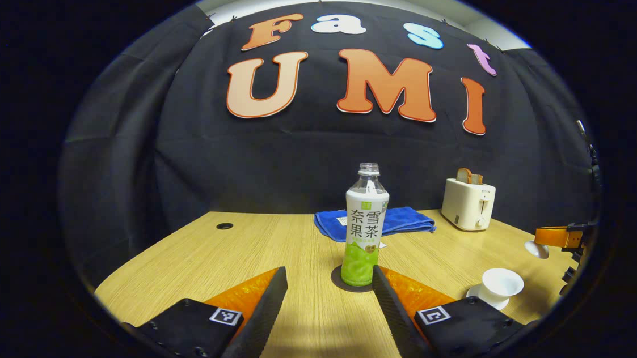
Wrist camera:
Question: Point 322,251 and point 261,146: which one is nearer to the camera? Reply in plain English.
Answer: Comparing how far point 322,251 and point 261,146 are from the camera, the nearer is point 322,251.

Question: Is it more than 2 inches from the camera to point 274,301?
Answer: Yes.

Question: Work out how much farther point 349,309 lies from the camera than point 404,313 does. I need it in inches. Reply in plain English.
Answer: How much farther point 349,309 is than point 404,313 from the camera: 5.6 inches.

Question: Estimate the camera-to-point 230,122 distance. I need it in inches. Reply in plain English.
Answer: The z-distance from the camera to point 230,122 is 23.7 inches.

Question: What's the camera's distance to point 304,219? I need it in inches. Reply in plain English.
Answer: Point 304,219 has a depth from the camera of 24.2 inches.

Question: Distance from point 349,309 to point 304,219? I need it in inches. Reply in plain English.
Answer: Measured in 3D, the distance from point 304,219 to point 349,309 is 16.7 inches.

